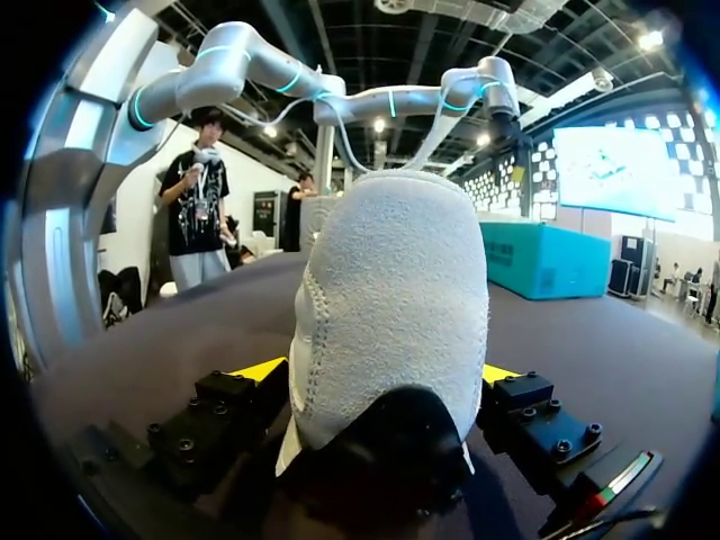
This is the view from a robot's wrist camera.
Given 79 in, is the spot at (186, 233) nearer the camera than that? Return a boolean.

True

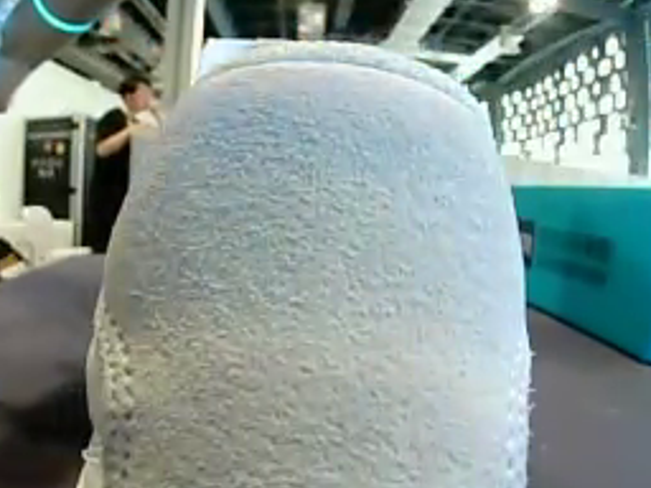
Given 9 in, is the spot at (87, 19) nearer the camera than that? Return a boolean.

False

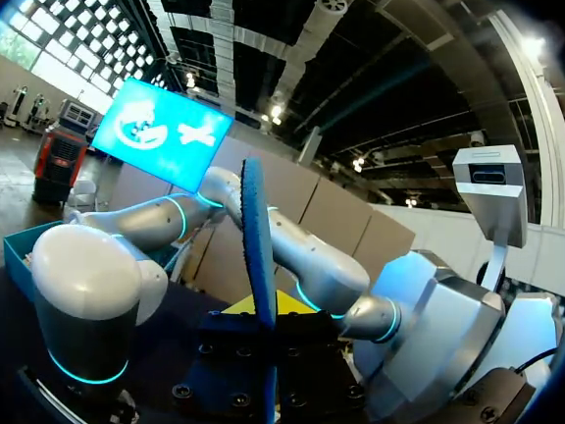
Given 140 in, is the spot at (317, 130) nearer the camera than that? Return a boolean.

False

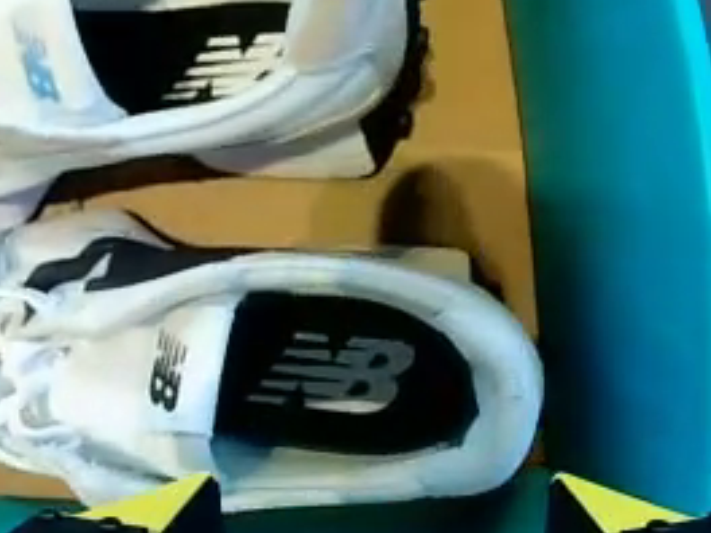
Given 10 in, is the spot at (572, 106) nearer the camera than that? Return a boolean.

True

